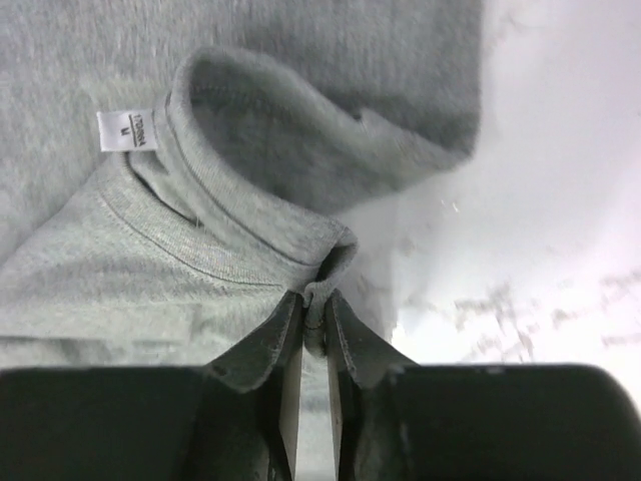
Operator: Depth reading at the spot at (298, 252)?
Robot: About 150 mm
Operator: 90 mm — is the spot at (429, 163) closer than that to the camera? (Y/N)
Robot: N
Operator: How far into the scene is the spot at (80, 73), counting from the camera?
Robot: About 155 mm
